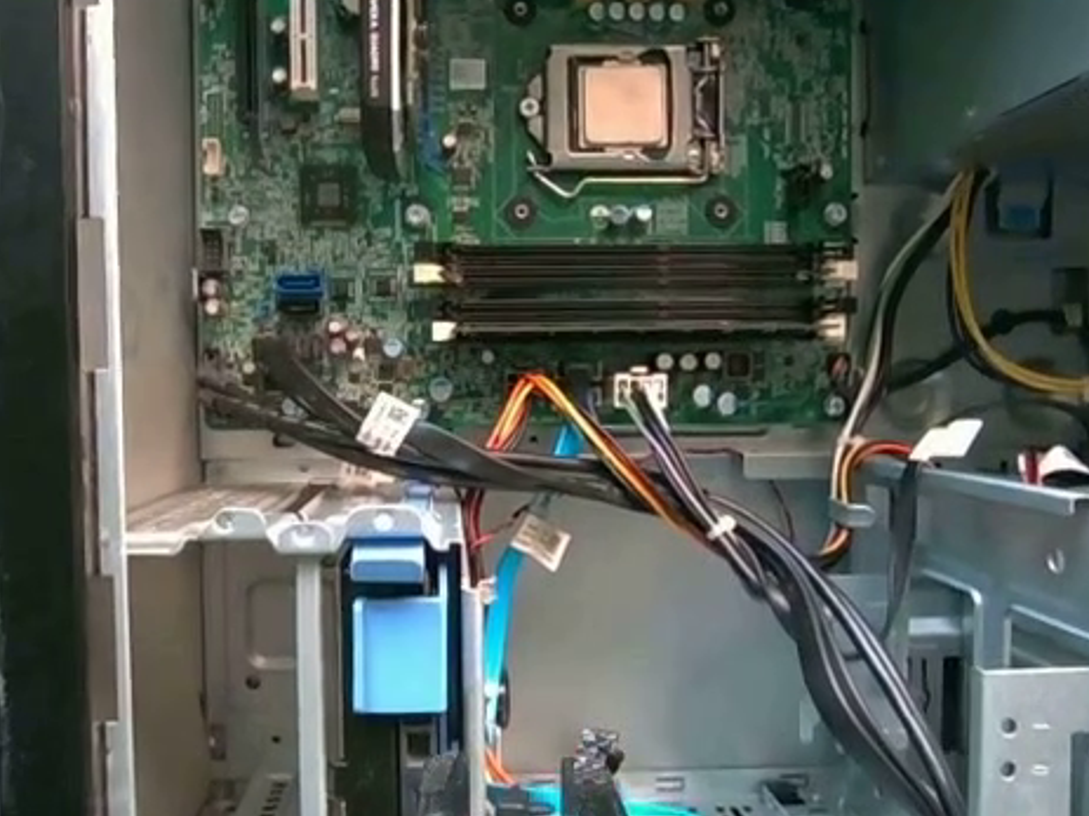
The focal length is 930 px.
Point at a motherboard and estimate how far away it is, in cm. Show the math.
Position in the image: (525, 99)
Opposite edges: (201, 141), (850, 141)
Apparent size = 850 − 201 = 649 px
Physical size ≈ 24.2 cm
Depth = focal length × physical size / apparent size = 930 × 24.2 / 649 = 34.7 cm
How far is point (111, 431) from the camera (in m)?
0.198
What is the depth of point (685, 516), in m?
0.299
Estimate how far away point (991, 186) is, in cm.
35.7
